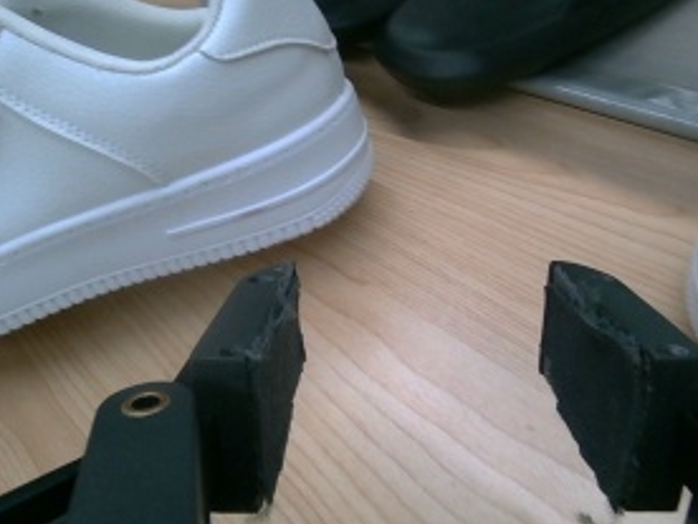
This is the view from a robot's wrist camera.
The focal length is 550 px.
- distance camera to the black shoes at (527, 21): 244 mm
- viewer distance to the spot at pixel (87, 39): 234 mm
- the black shoes at (527, 21)–the spot at pixel (77, 6) distance: 190 mm
- closer to viewer the spot at pixel (135, 105) vs the spot at pixel (625, 94): The spot at pixel (135, 105)
- the spot at pixel (251, 79) or the spot at pixel (77, 6) in front: The spot at pixel (251, 79)
